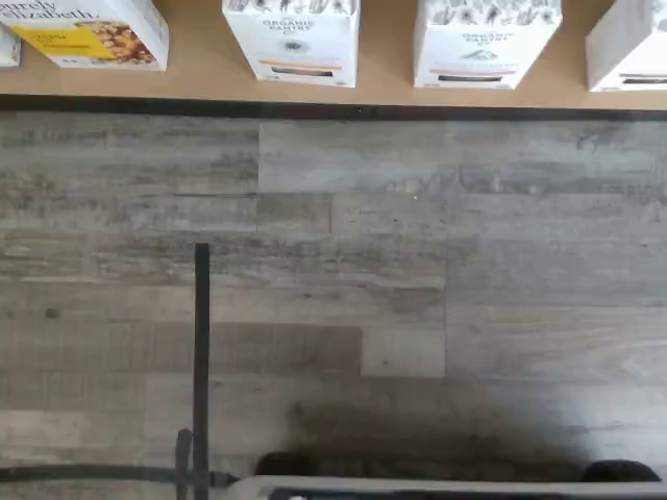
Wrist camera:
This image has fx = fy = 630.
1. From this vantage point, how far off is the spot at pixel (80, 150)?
It's 84.3 cm away.
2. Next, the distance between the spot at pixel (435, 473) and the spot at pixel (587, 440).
Close to 19.3 cm.
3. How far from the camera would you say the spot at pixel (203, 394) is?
Roughly 81.3 cm.
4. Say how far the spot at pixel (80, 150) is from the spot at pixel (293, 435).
Approximately 46.9 cm.
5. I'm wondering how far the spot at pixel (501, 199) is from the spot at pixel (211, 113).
I get 39.6 cm.
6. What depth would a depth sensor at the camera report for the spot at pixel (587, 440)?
Close to 78.7 cm.
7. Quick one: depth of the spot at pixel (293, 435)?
The spot at pixel (293, 435) sits about 80.4 cm away.
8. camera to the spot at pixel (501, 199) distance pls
It's 81.1 cm away.
